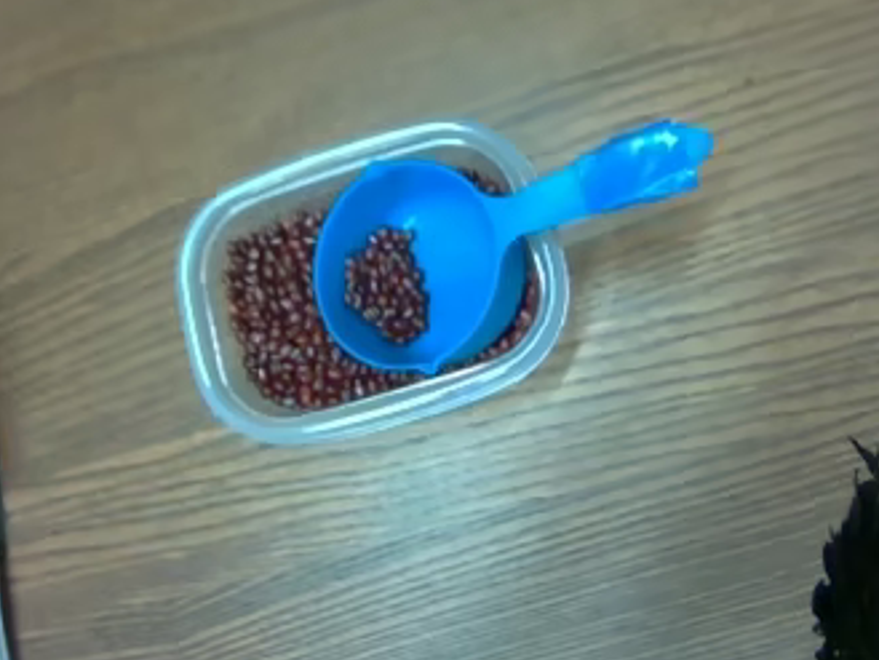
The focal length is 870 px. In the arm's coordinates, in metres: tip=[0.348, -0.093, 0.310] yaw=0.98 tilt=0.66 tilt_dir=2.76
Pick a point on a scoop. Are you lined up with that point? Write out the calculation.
Scoop: at (426, 271)
Where the gripper would land if lowered vertically: (533, 428)
Error right in the picture ≈ -0.047 m
Error up in the picture ≈ 0.071 m
Picture right, in the arm's axes = (cos(yaw), sin(yaw)) = (cos(0.98), sin(0.98)) = (0.557, 0.830)
Picture up, in the arm's axes = (-sin(yaw), cos(yaw)) = (-0.830, 0.557)
Move = error right × picture right + error up × picture up = -0.047 × (0.557, 0.830) + 0.071 × (-0.830, 0.557) = (-0.085, 0.001) m
Target = tip + move = (0.348, -0.093) + (-0.085, 0.001) = (0.263, -0.092) m
Distance to move = √((-0.085)² + 0.001²) = 0.085 m
Lined up (within 0.02 m)? 0.085 ≥ 0.02, so no
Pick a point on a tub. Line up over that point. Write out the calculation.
Tub: at (217, 370)
Where the gripper would land if lowered vertically: (533, 428)
Error right in the picture ≈ -0.129 m
Error up in the picture ≈ 0.024 m
Picture right, in the arm's axes = (cos(yaw), sin(yaw)) = (cos(0.98), sin(0.98)) = (0.557, 0.830)
Picture up, in the arm's axes = (-sin(yaw), cos(yaw)) = (-0.830, 0.557)
Move = error right × picture right + error up × picture up = -0.129 × (0.557, 0.830) + 0.024 × (-0.830, 0.557) = (-0.092, -0.094) m
Target = tip + move = (0.348, -0.093) + (-0.092, -0.094) = (0.256, -0.187) m
Distance to move = √((-0.092)² + (-0.094)²) = 0.132 m
Lined up before the move (within 0.02 m)? 0.132 ≥ 0.02, so no
